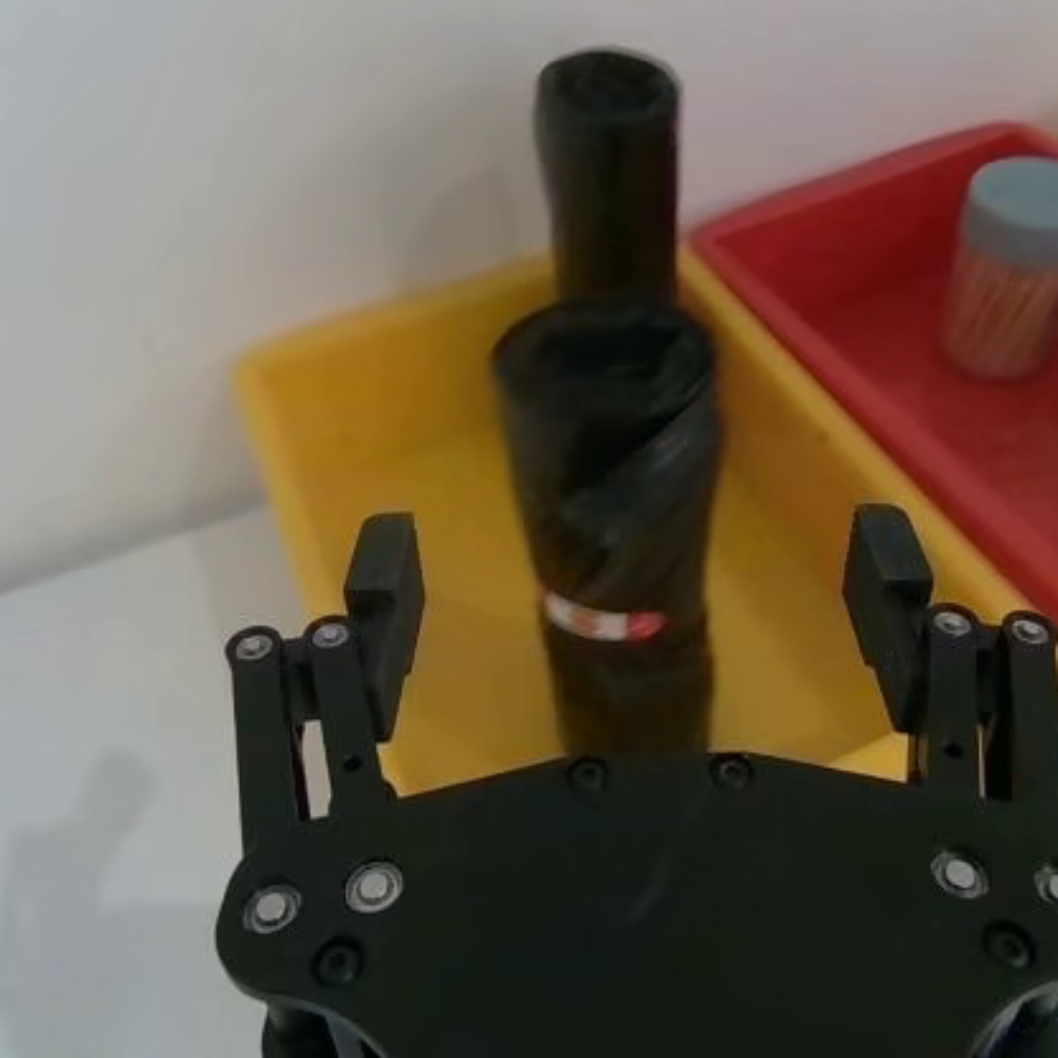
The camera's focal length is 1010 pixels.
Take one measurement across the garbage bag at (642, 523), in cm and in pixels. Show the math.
Real span ~ 4.1 cm
Opposite edges: (528, 535), (710, 517)
Span in the image = sqrt((710 - 528)**2 + (535 - 517)**2) = 183 px
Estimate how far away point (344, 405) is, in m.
0.392
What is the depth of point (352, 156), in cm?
33.3
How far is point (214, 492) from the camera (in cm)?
40.7
